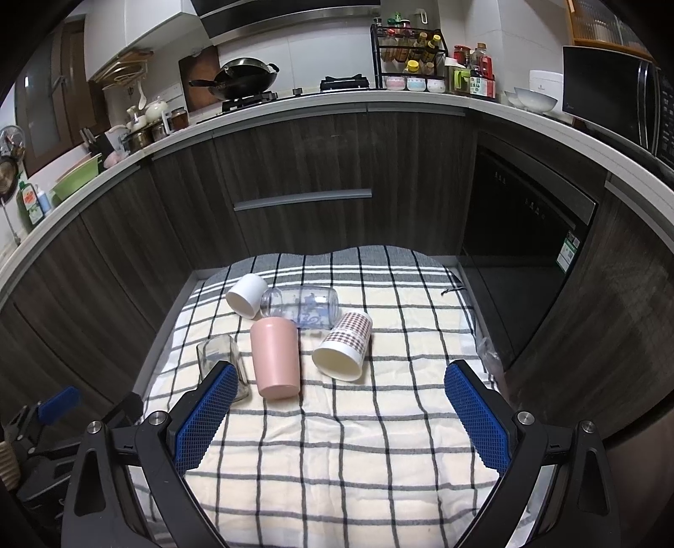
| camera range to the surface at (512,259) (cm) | 65.7 |
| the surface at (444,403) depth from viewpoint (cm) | 32.3 |
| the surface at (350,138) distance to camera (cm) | 83.2 |
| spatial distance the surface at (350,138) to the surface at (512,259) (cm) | 69.3 |
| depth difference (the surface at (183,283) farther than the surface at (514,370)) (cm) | 57.7 |
